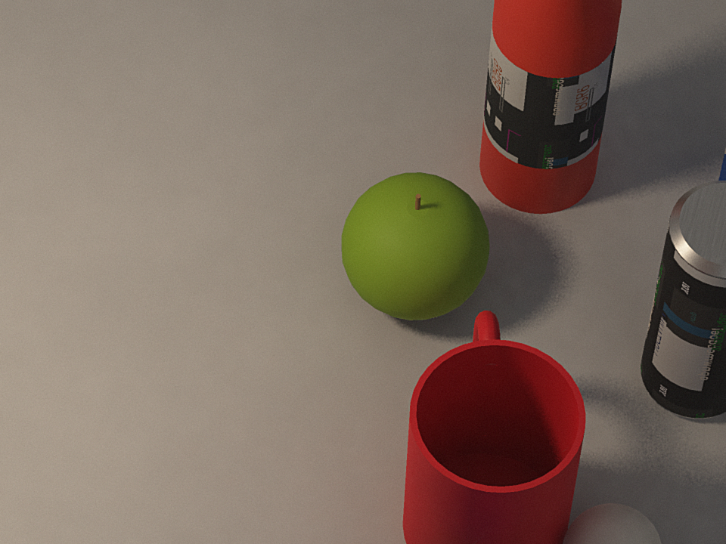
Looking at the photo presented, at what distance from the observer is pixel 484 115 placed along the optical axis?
135.9 cm

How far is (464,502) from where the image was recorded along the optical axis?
3.907ft

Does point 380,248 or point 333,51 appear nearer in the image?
point 380,248

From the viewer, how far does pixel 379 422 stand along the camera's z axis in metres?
1.315

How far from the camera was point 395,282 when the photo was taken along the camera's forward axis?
51.18 inches

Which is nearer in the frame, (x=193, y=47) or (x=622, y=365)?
(x=622, y=365)

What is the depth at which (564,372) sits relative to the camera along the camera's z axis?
1.211 m

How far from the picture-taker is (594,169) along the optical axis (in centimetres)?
138.1

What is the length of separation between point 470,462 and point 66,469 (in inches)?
7.60

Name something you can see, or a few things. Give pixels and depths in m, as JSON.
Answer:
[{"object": "mug", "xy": [492, 440], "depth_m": 1.291}]

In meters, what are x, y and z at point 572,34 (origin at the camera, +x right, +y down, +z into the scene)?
(0.097, -0.110, 1.262)

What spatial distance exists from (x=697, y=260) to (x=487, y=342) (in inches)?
3.96

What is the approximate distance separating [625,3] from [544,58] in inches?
7.72

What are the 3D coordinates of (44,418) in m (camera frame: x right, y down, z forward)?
(-0.154, 0.071, 1.313)

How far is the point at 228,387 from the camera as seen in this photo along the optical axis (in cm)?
132.4

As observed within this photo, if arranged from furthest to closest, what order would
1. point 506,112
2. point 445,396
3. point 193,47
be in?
point 193,47, point 506,112, point 445,396

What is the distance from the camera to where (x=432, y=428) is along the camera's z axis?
1258 millimetres

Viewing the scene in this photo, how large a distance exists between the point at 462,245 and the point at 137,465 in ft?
0.615
